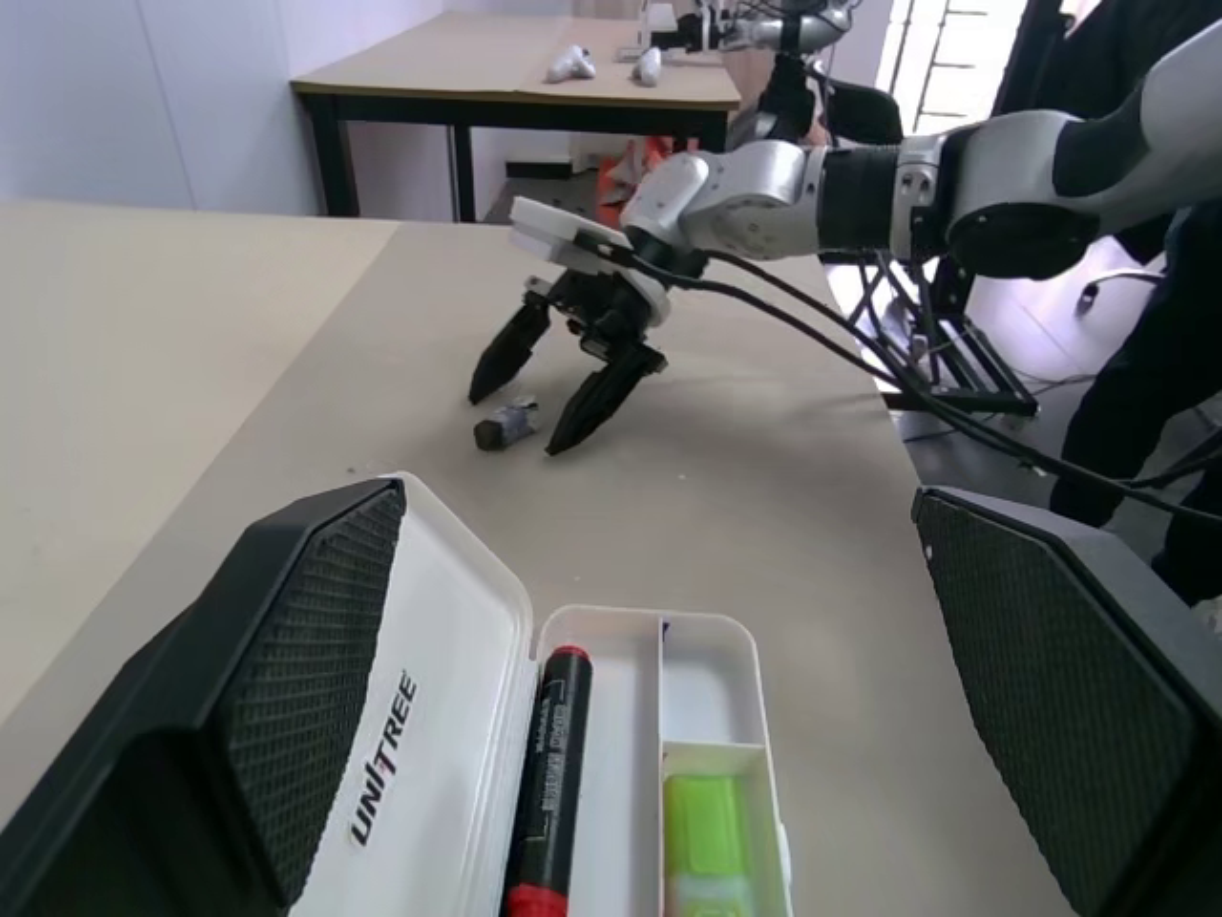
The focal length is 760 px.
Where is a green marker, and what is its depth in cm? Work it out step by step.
Position in the image: (707, 822)
Edge pixels: (665, 846), (745, 846)
Apparent size = 745 - 665 = 80 px
Actual size: about 2.5 cm
Distance from the camera = focal length * actual size / apparent size = 760 * 2.5 / 80 = 23.8 cm
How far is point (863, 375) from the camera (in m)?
0.495
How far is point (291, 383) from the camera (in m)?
0.471
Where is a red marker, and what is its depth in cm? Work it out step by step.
Position in the image: (545, 826)
Edge pixels: (524, 779), (579, 785)
Apparent size = sqrt((579 - 524)^2 + (785 - 779)^2) = 55 px
Actual size: about 1.7 cm
Distance from the camera = focal length * actual size / apparent size = 760 * 1.7 / 55 = 23.5 cm
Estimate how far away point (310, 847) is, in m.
0.072
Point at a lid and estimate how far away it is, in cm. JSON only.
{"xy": [413, 841], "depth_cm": 19.2}
